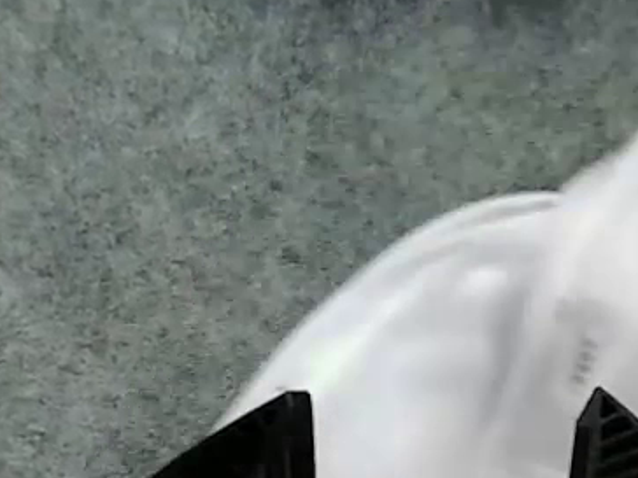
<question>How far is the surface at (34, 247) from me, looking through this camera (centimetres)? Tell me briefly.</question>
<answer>From the lens, the surface at (34, 247) is about 17.1 centimetres away.</answer>
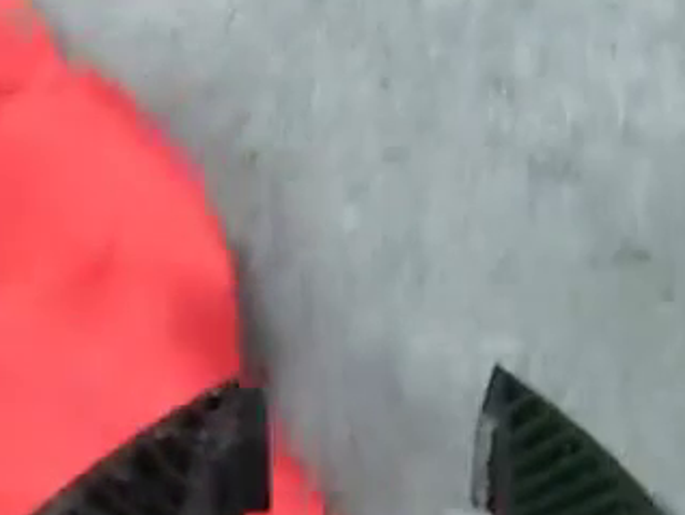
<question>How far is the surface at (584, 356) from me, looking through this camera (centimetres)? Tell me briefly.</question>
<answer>From the lens, the surface at (584, 356) is about 25.7 centimetres away.</answer>
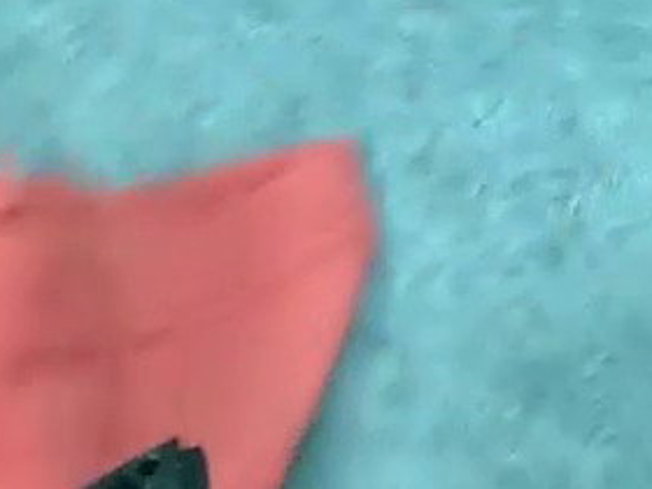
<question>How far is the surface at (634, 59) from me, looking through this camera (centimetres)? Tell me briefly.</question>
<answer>From the lens, the surface at (634, 59) is about 21.3 centimetres away.</answer>
